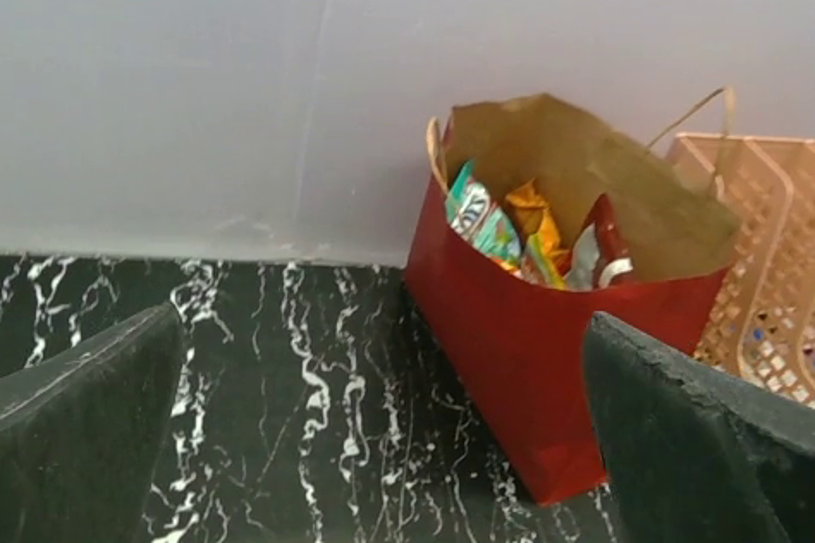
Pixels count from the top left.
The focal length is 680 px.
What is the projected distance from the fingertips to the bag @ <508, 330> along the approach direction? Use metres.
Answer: Close to 0.215 metres.
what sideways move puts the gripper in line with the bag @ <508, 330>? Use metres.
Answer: From here, 0.098 metres to the right.
